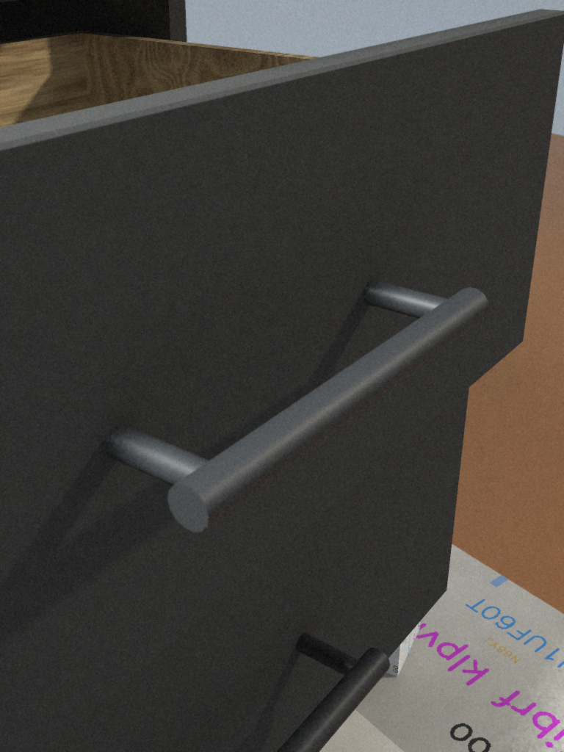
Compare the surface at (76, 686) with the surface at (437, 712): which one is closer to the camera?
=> surface at (76, 686)
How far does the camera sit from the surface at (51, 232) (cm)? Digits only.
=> 18
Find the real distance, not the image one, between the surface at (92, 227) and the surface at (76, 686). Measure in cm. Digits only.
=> 11
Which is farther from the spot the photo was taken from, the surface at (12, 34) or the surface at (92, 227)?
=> surface at (12, 34)
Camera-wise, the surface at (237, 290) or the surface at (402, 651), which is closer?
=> surface at (237, 290)
